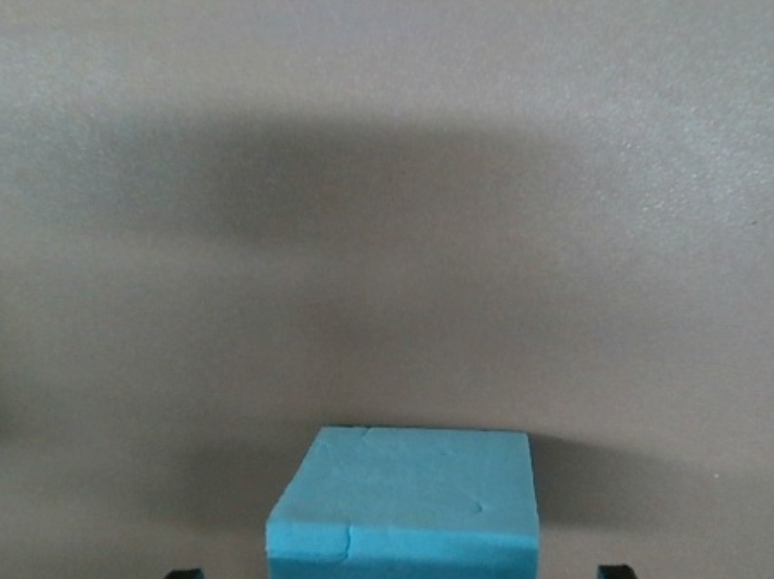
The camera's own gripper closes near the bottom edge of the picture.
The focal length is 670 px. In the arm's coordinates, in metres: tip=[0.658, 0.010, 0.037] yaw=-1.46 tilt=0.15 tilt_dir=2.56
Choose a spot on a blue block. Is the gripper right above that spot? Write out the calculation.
Blue block: at (403, 530)
Going straight down, the gripper lands at: (404, 576)
Gap right in the image ≈ 0.002 m
Gap up in the image ≈ 0.021 m
Image right, in the arm's axes = (cos(yaw), sin(yaw)) = (cos(-1.46), sin(-1.46)) = (0.111, -0.994)
Image up, in the arm's axes = (-sin(yaw), cos(yaw)) = (0.994, 0.111)
Move = gap right · image right + gap up · image up = 0.002 · (0.111, -0.994) + 0.021 · (0.994, 0.111) = (0.021, 0.000) m
Target = tip + move = (0.658, 0.010) + (0.021, 0.000) = (0.679, 0.010) m
Distance to move = √(0.021² + 0.000²) = 0.021 m
Lined up (within 0.02 m)? 0.021 ≥ 0.02, so no
